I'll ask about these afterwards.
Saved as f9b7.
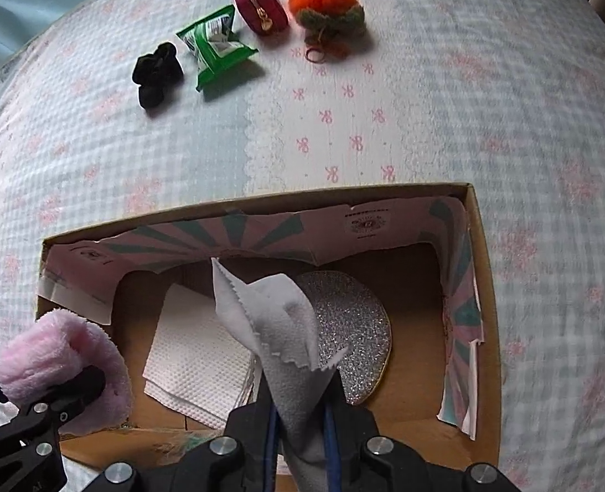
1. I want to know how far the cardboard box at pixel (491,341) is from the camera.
roughly 14.7 cm
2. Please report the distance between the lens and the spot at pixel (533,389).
roughly 21.2 cm
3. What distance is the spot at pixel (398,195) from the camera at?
roughly 18.0 cm
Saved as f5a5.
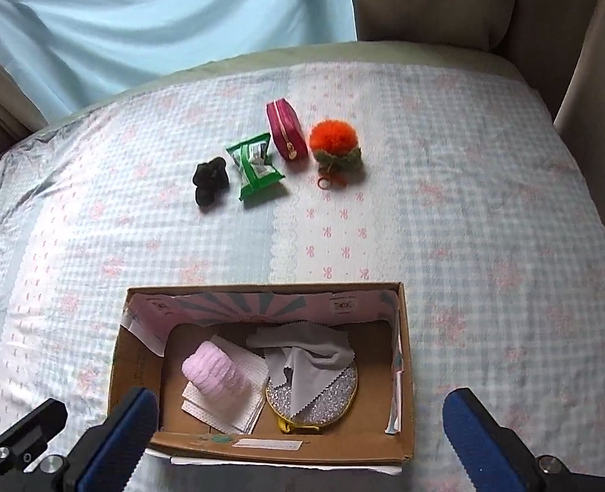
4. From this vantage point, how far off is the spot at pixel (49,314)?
roughly 49.4 cm
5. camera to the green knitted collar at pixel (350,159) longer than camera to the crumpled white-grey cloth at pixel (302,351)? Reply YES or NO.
YES
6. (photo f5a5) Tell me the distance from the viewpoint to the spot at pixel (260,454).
roughly 25.7 cm
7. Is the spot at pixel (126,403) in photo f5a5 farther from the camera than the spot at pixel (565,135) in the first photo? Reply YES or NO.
NO
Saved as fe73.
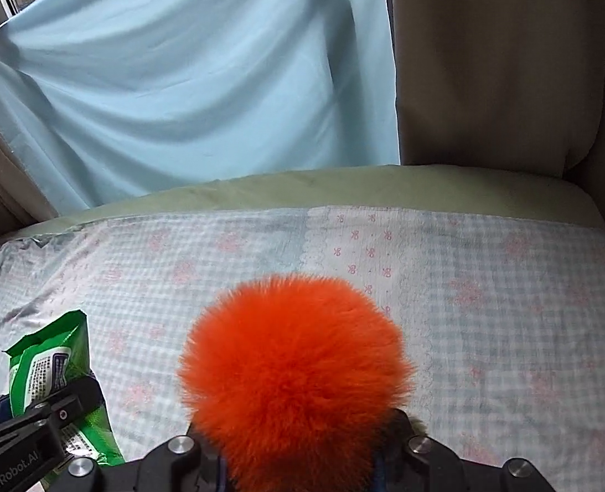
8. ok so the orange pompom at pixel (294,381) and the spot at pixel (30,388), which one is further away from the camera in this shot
the spot at pixel (30,388)
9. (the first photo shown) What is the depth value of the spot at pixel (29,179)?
roughly 38.0 cm
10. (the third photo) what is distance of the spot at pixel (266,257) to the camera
roughly 51.3 cm
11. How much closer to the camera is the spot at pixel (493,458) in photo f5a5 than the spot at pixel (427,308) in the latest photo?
32.8 cm
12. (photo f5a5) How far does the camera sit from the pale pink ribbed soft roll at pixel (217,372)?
roughly 34.8 cm
